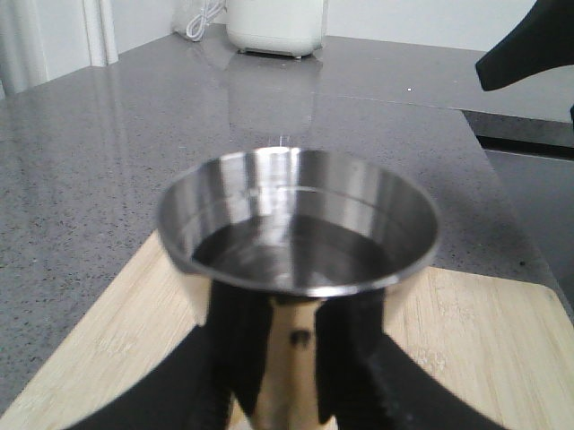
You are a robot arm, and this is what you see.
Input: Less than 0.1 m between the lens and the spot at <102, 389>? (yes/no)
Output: no
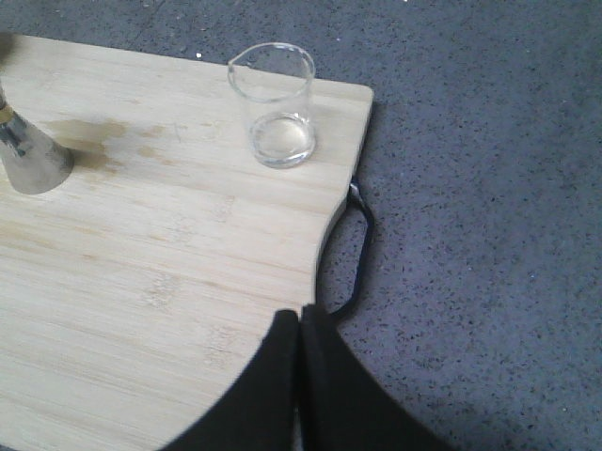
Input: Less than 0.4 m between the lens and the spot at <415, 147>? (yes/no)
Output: yes
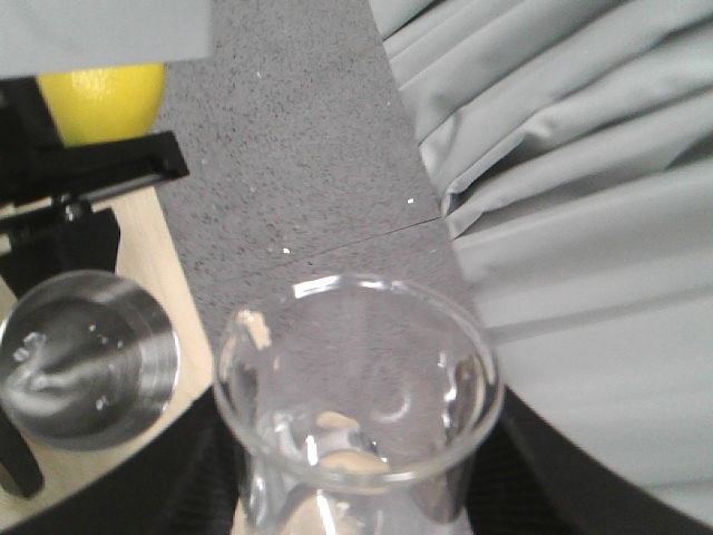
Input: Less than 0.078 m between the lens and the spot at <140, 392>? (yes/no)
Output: no
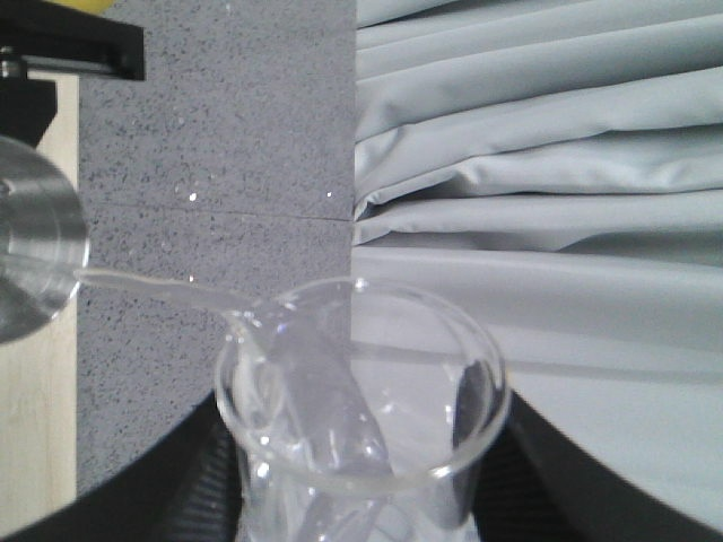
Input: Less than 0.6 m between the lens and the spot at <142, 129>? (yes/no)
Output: yes
